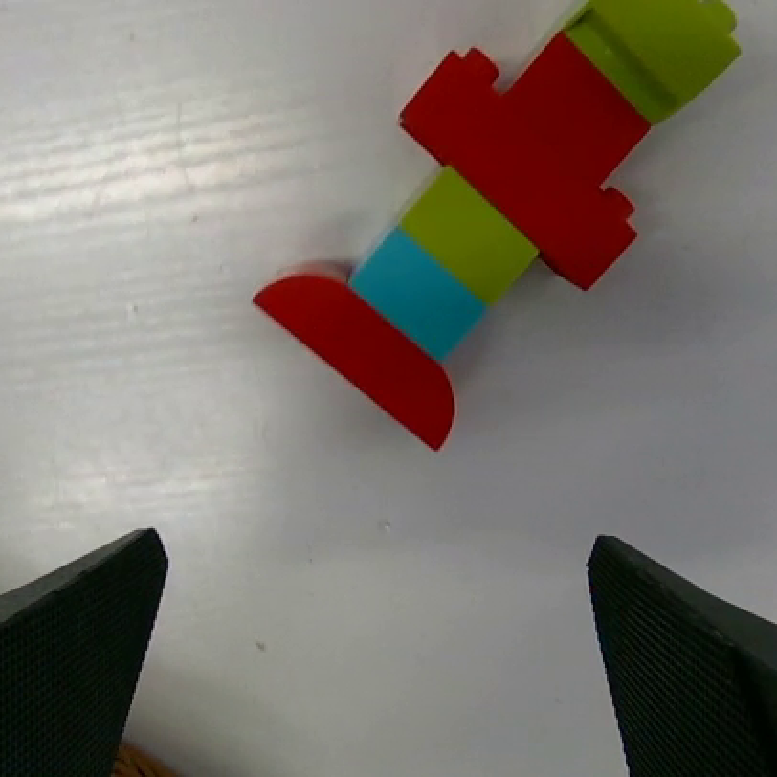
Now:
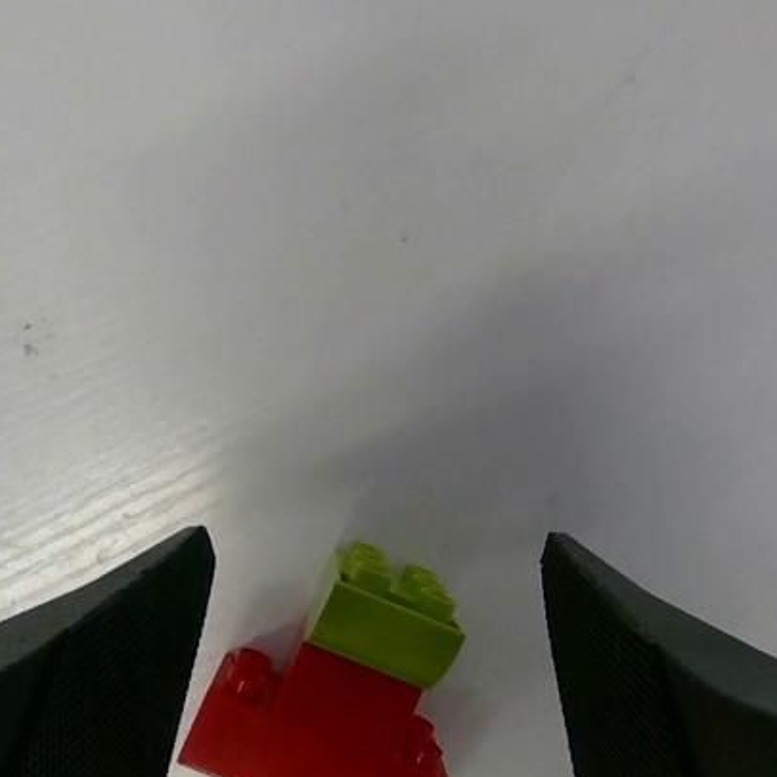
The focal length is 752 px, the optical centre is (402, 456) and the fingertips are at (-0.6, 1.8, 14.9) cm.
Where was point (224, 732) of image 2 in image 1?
[449, 99]
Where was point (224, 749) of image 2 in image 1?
[443, 120]
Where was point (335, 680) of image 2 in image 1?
[570, 84]
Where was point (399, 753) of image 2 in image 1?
[602, 185]
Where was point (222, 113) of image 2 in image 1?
out of view
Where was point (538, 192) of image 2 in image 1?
out of view
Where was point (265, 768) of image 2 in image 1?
[474, 149]
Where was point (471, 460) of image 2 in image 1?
out of view
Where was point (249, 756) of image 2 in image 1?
[464, 133]
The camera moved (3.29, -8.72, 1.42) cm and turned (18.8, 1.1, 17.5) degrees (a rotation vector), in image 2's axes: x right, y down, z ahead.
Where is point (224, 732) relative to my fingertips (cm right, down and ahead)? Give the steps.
Same point in image 1: (449, 99)
Lens distortion: small
Without the rotation = (449, 99) rotated by (-18.8, -1.1, -17.5) degrees = (367, 370)
Disparity in y = 370 - 732 = -362 px
Pixels from centre = 370 - 456 = -86 px
Depth = (focal length * move down - pixels from centre * move ahead) / disparity = (752 * (-8.72) - (-86) * 1.42) / (-362) = (-6557.44 - (-122.12)) / (-362) = -6435.32 / (-362) = 17.8 cm
Right of the camera = (x - centre x) * depth / focal length = (224 - 402) * 17.8 / 752 = -4.2 cm
Down from the camera = (y - centre y) * depth / focal length = (732 - 456) * 17.8 / 752 = 6.5 cm
Offset = (right, down, depth) - fingertips = (-4.2, 6.5, 17.8) - (-0.6, 1.8, 14.9) = (-3.6, 4.7, 2.9) cm
Would the fingertips close on that exact spot? no
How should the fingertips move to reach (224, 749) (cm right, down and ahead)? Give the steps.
Same point in image 1: (443, 120)
Lens distortion: small
Without the rotation = (443, 120) rotated by (-18.8, -1.1, -17.5) degrees = (367, 388)
Disparity in y = 388 - 749 = -361 px
Pixels from centre = 388 - 456 = -68 px
Depth = (focal length * move down - pixels from centre * move ahead) / disparity = (752 * (-8.72) - (-68) * 1.42) / (-361) = (-6557.44 - (-96.56)) / (-361) = -6460.88 / (-361) = 17.9 cm
Right of the camera = (x - centre x) * depth / focal length = (224 - 402) * 17.9 / 752 = -4.2 cm
Down from the camera = (y - centre y) * depth / focal length = (749 - 456) * 17.9 / 752 = 7.0 cm
Offset = (right, down, depth) - fingertips = (-4.2, 7.0, 17.9) - (-0.6, 1.8, 14.9) = (-3.6, 5.2, 3.0) cm
Would the fingertips close on that exact spot? no
